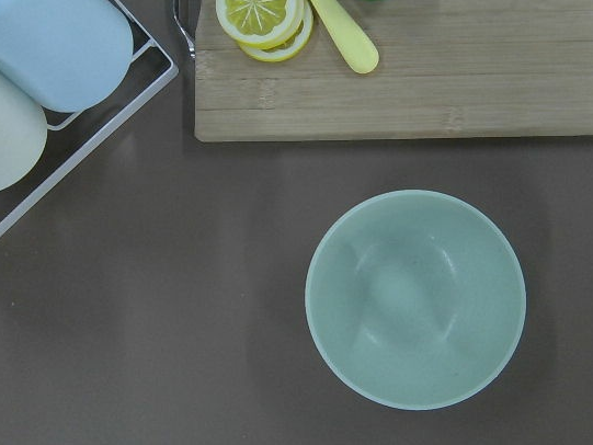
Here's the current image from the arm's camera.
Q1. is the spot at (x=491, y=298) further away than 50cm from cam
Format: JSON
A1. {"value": false}

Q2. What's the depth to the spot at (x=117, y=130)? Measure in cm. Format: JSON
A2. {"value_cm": 39}

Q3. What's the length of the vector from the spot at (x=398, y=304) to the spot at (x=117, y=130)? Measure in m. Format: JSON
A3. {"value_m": 0.25}

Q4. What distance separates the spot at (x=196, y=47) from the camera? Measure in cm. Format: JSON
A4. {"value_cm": 38}

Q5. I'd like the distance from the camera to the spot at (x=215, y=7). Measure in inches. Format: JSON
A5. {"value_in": 14}

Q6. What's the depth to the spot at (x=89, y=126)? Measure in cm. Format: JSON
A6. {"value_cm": 39}

